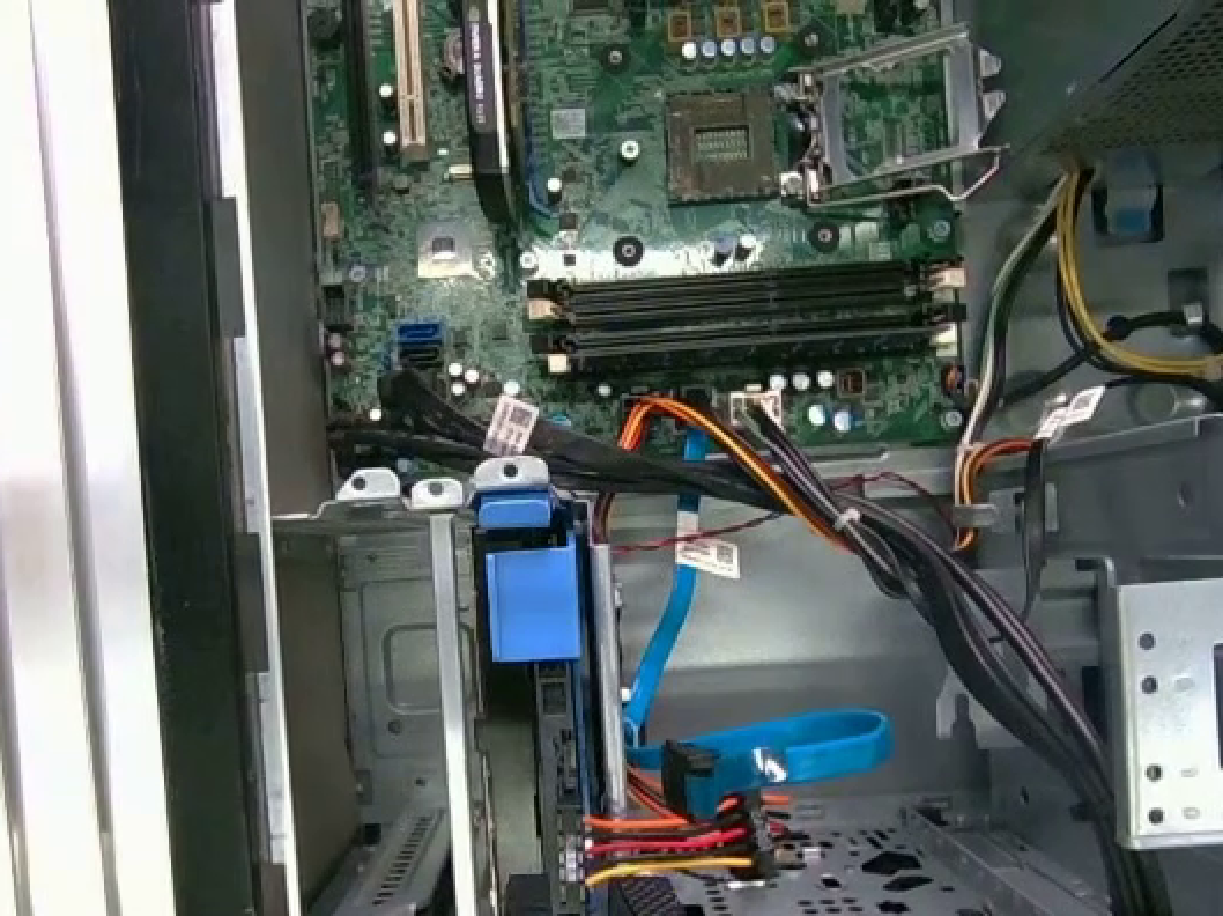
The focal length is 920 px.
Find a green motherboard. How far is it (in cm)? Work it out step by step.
Position in the image: (646, 218)
Edges: (317, 223), (955, 223)
Size in pixels = 955 - 317 = 638 px
Actual size: about 24.4 cm
Depth = focal length * actual size / size in pixels = 920 * 24.4 / 638 = 35.2 cm
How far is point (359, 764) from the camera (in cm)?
37.4
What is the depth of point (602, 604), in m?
0.227
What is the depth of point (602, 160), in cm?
35.4
